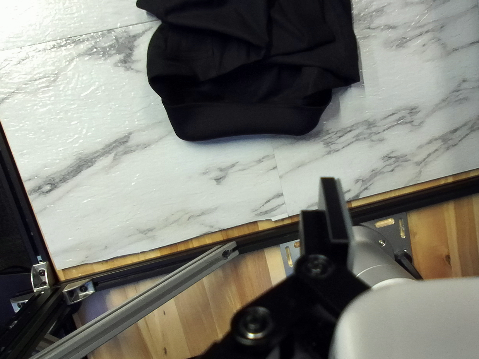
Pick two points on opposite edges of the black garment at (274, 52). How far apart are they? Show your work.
Real size ≈ 25.1 cm
Endpoints: (147, 59), (356, 48)
Size in the image = √((356 - 147)² + (59 - 48)²) = 209 px
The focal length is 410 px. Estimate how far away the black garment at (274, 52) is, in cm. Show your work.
Depth = focal length · real size / size in the image = 410 · 25.1 / 209 = 49.2 cm
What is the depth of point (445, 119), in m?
0.56
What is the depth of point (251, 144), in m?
0.53
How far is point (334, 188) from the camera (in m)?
0.13
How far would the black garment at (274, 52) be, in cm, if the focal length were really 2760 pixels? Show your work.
Depth = focal length · real size / size in the image = 2760 · 25.1 / 209 = 331.5 cm
